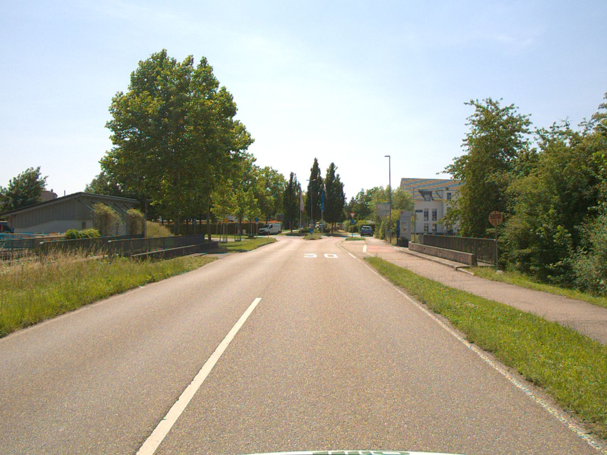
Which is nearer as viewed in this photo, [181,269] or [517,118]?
[181,269]

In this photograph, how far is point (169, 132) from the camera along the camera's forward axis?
3866cm

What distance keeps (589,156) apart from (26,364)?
18514mm

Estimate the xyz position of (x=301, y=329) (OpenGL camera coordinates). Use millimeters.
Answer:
(-24, -1383, -8718)

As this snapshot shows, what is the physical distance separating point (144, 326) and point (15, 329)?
184 centimetres

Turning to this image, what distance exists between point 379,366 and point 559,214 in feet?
48.6

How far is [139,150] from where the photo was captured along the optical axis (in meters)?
40.9

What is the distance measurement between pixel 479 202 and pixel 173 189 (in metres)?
18.6

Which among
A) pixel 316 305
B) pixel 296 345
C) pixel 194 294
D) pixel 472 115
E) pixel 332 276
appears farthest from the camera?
pixel 472 115

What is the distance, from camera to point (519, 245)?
2279 centimetres

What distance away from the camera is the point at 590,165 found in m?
19.6

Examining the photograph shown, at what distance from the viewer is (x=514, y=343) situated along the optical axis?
7358 mm

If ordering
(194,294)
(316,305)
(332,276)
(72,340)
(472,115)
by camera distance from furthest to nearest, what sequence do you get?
1. (472,115)
2. (332,276)
3. (194,294)
4. (316,305)
5. (72,340)

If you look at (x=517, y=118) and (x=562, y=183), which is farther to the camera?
(x=517, y=118)

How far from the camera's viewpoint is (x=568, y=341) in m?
7.96

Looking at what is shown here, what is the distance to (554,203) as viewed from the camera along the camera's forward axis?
63.6ft

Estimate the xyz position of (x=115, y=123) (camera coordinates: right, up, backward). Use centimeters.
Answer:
(-1227, 653, -4065)

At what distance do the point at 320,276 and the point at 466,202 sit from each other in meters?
21.0

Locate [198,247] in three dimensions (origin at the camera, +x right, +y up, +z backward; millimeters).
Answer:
(-5777, -1043, -34064)

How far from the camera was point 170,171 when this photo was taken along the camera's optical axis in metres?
39.4

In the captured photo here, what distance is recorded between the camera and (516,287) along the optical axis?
16660 mm

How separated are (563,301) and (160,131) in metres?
29.5

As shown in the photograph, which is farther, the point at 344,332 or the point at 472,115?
the point at 472,115
